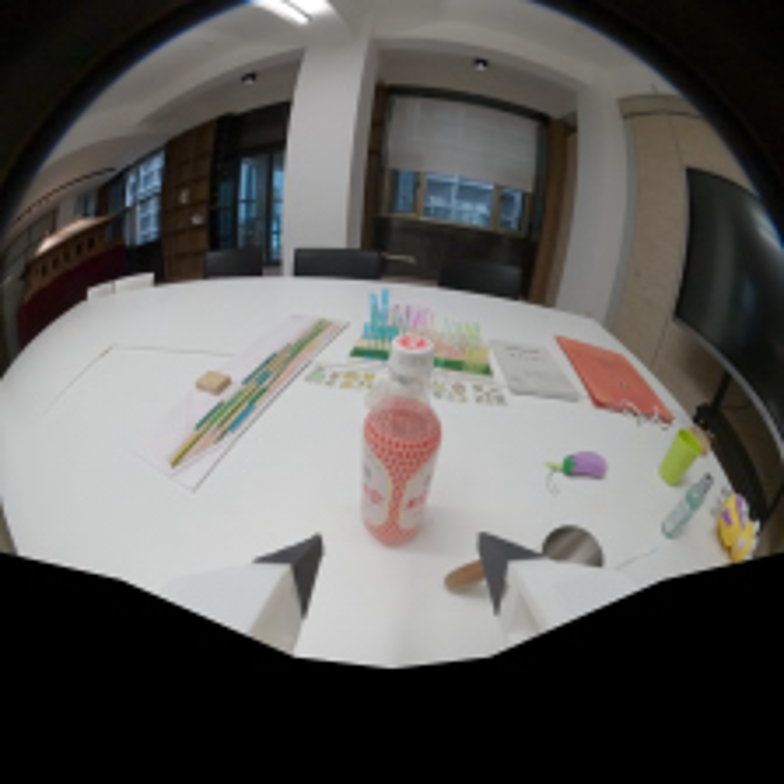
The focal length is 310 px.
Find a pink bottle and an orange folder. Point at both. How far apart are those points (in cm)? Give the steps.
Pink bottle: at (400, 432), depth ~ 22.2 cm
Orange folder: at (610, 379), depth ~ 65.7 cm
Gap across the image ~ 57.4 cm
Depth gap = 65.7 - 22.2 = 43.5 cm
Total distance = sqrt(gap across the image**2 + depth gap**2) = sqrt(57.4**2 + 43.5**2) = 72.0 cm
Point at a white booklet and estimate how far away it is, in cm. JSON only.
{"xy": [526, 369], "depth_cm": 64.9}
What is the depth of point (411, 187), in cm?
394.6
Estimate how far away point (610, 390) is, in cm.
60.7
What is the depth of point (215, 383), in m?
0.500
